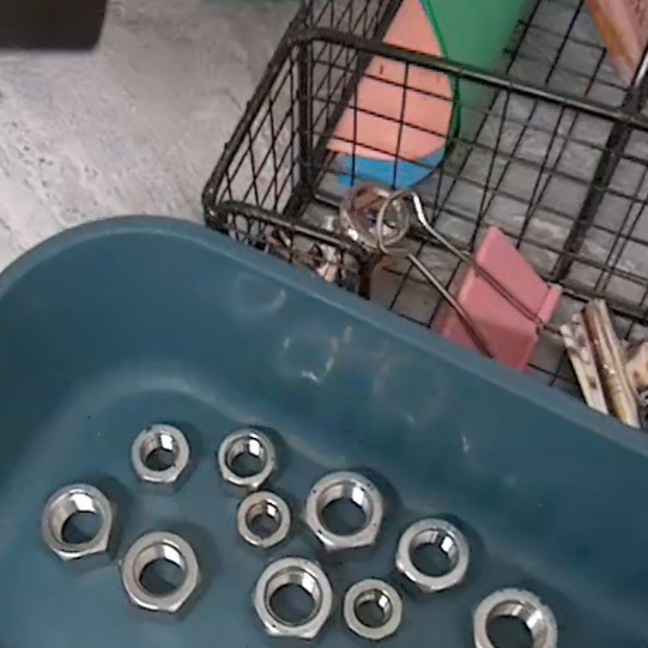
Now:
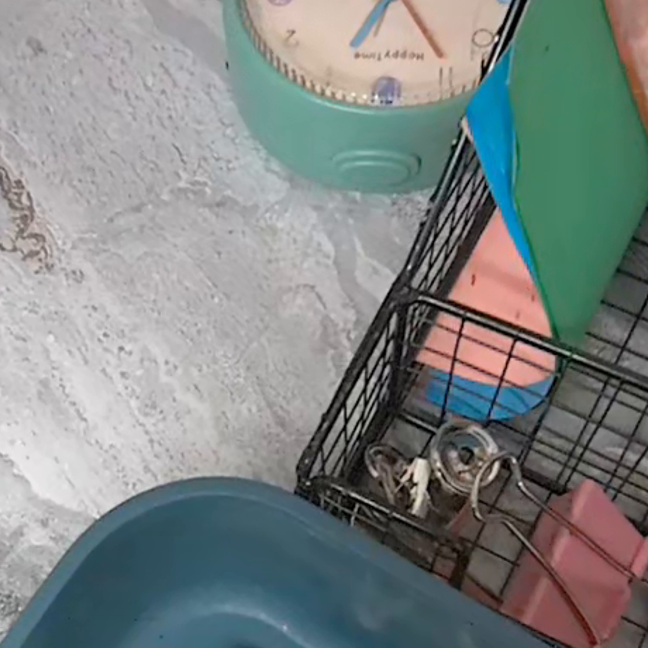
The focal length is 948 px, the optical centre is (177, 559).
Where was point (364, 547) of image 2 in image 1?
[270, 266]
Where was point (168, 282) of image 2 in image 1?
[84, 96]
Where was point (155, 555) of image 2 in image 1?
[72, 312]
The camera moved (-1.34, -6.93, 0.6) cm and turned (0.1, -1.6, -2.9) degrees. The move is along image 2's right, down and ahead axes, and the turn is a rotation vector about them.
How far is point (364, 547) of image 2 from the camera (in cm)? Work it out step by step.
In image 1: (270, 266)
Lens distortion: small, but non-square pixels can throw off triangulation
Estimated depth ≈ 25.3 cm
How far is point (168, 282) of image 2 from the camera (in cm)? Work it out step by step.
In image 1: (84, 96)
Lens distortion: small, but non-square pixels can throw off triangulation
Estimated depth ≈ 36.2 cm
